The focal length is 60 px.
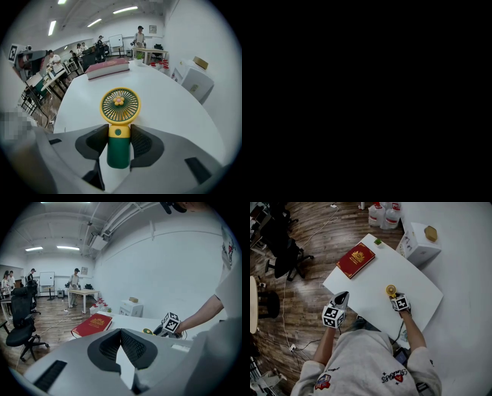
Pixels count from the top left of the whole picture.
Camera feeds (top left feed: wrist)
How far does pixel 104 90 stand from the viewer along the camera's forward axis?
0.245 metres

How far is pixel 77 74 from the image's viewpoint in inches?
56.24

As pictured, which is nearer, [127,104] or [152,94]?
[127,104]

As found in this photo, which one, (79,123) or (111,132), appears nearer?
(111,132)

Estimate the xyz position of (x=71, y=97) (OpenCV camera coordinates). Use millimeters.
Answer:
(-249, 5, 247)

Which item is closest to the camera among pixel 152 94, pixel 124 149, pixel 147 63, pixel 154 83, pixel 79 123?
pixel 124 149

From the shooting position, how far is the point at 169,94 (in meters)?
0.185

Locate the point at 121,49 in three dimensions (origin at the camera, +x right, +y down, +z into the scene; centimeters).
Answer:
(4.9, -377.4, 390.6)

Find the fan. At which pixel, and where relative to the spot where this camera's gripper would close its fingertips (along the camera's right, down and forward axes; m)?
[119, 107], offset (0.006, -0.033, -0.001)

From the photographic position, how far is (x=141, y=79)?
0.265 meters

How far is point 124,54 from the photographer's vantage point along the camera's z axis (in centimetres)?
414.9

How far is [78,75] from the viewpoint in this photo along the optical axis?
1379 millimetres

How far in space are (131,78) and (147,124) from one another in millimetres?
221

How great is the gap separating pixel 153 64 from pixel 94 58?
5.079 ft

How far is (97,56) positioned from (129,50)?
260.3 centimetres

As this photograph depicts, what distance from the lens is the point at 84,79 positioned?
350 mm

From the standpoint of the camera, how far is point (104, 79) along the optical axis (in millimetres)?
309

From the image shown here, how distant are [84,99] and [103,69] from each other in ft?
0.646
